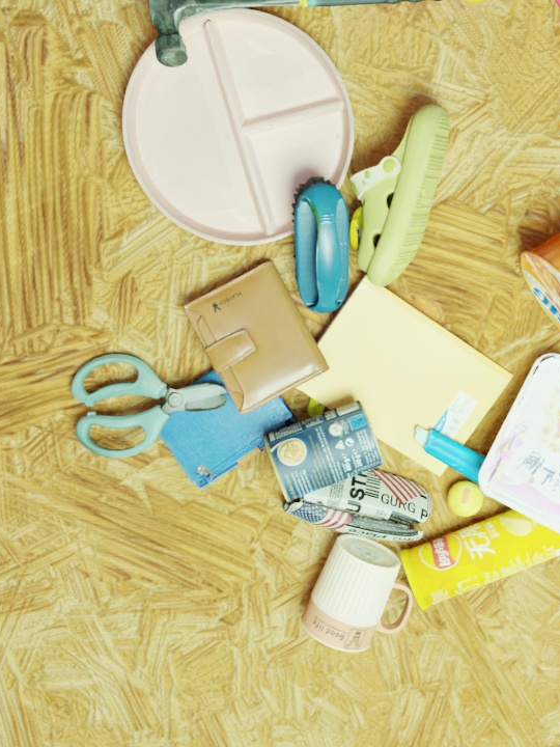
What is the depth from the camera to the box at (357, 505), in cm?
106.6
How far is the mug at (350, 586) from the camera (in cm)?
107.7
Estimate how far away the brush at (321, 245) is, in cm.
96.1
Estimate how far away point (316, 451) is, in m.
0.965
